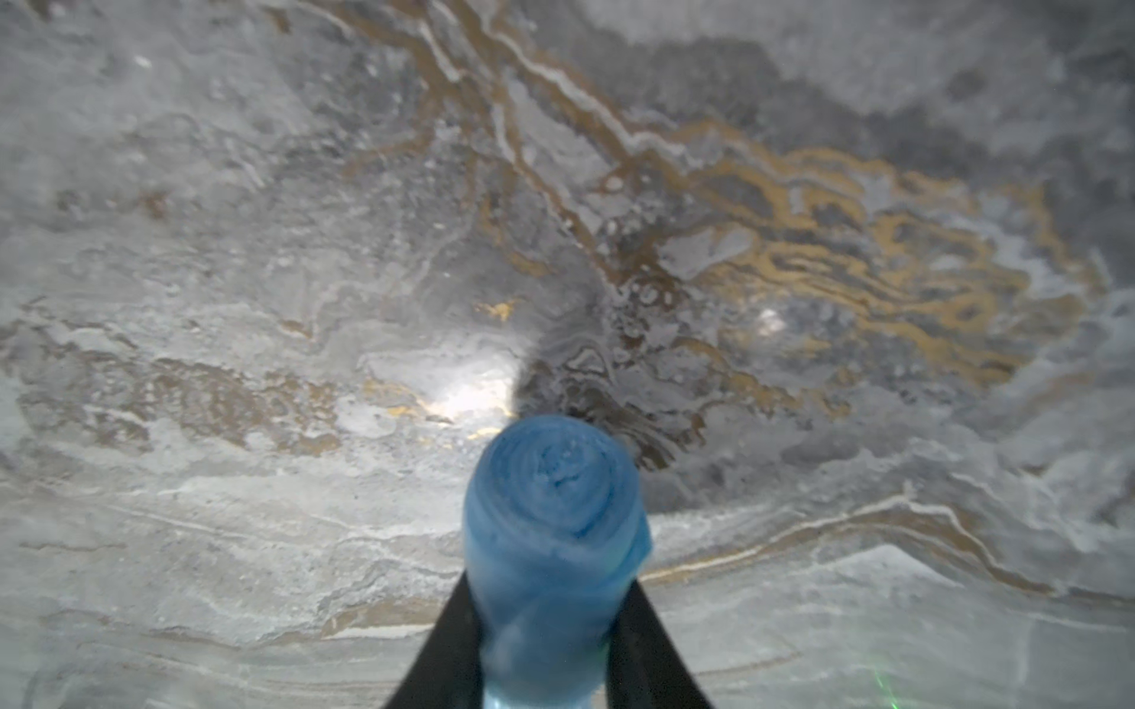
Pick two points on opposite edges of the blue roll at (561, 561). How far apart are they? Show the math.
True size ≈ 3.4 cm
Endpoints: (465, 561), (643, 561)
Size in the image = 643 - 465 = 178 px
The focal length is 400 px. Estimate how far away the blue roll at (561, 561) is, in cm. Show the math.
Distance from the camera = focal length × true size / size in the image = 400 × 3.4 / 178 = 7.6 cm
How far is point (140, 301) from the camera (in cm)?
10.4
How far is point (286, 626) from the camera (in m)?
0.163
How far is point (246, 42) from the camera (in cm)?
7.4
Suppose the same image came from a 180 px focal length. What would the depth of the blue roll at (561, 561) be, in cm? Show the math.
Distance from the camera = focal length × true size / size in the image = 180 × 3.4 / 178 = 3.4 cm
